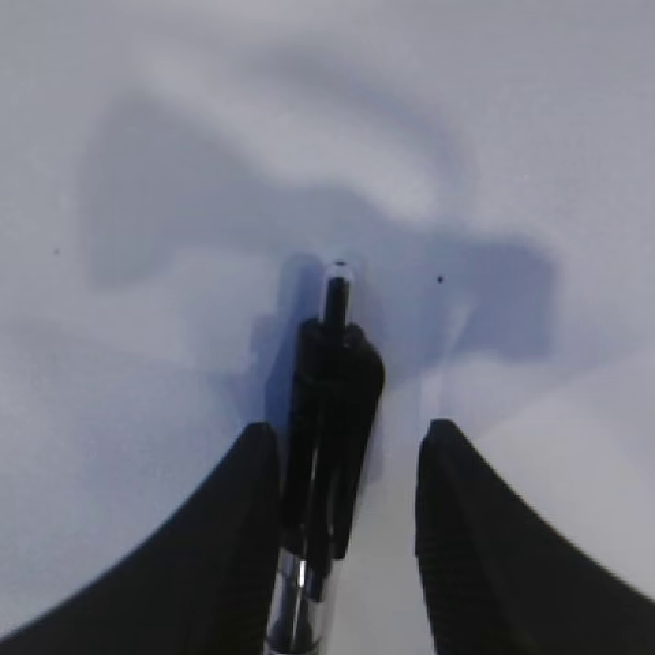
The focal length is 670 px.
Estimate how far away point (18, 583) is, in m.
0.13
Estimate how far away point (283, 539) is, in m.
0.12
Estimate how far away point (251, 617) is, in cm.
9.1
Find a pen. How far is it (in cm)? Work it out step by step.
Location: (339, 378)
Edges: (286, 456), (362, 464)
Span in the image = √((362 - 286)² + (464 - 456)²) = 76 px
Actual span ≈ 1.3 cm
Distance from the camera = focal length × actual span / span in the image = 670 × 1.3 / 76 = 11.5 cm
